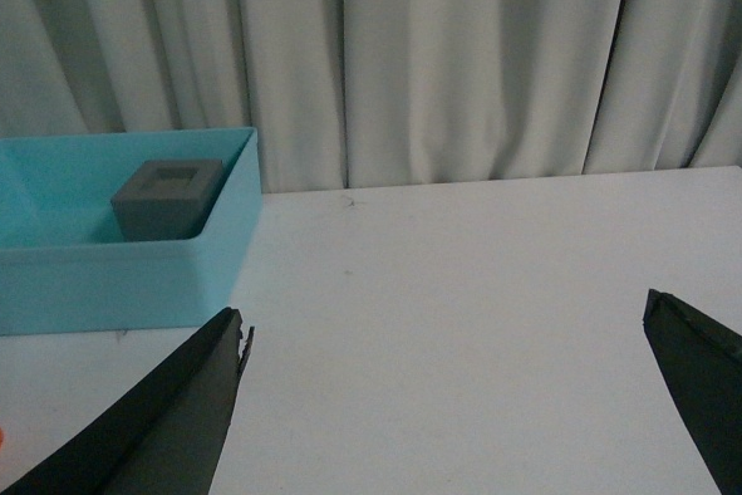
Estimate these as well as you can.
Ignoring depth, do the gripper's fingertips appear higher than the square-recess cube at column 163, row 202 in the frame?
No.

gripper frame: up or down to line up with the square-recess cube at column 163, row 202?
Move down.

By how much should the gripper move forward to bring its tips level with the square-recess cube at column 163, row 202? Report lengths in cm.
Looks like 34.6 cm.

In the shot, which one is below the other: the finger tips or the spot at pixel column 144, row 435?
In the shot, the spot at pixel column 144, row 435 is below the finger tips.

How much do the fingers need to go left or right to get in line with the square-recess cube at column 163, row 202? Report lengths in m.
About 0.225 m left.

